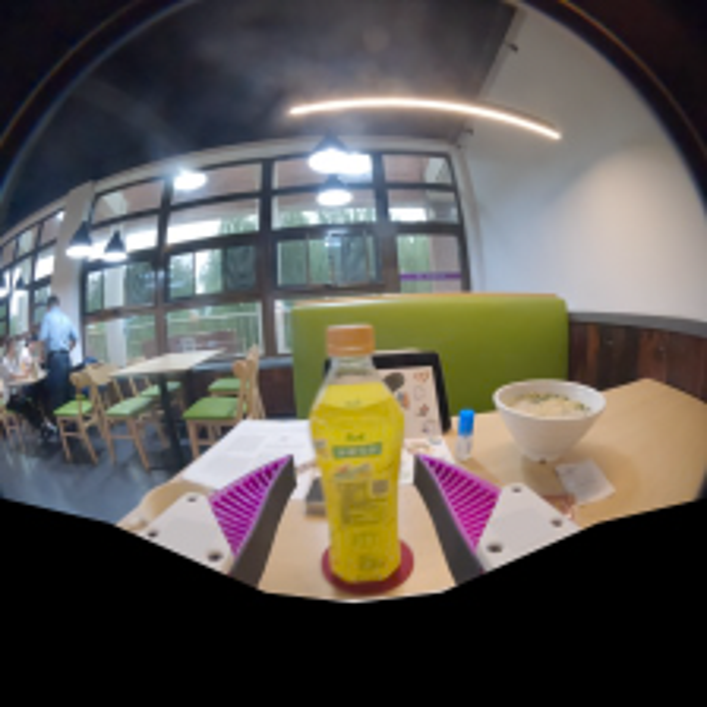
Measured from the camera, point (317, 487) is three hundred fifty-three millimetres away.
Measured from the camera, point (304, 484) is three hundred ninety-one millimetres away.
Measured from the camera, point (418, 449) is four hundred seventy-nine millimetres away.
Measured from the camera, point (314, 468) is four hundred forty-three millimetres away.
